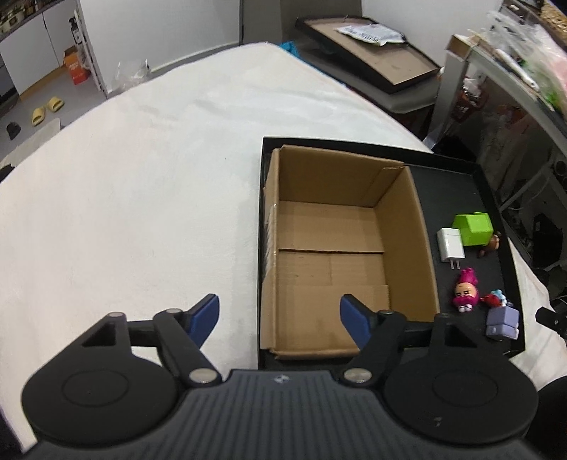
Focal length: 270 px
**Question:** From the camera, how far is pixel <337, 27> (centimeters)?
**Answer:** 62.5

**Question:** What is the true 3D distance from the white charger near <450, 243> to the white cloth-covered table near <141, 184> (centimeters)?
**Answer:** 45.9

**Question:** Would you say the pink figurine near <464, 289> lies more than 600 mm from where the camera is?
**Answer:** no

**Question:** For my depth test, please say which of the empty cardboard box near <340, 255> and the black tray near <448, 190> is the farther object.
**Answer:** black tray

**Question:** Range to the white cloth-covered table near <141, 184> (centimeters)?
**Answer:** 35.0

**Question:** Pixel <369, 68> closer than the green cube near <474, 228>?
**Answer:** no

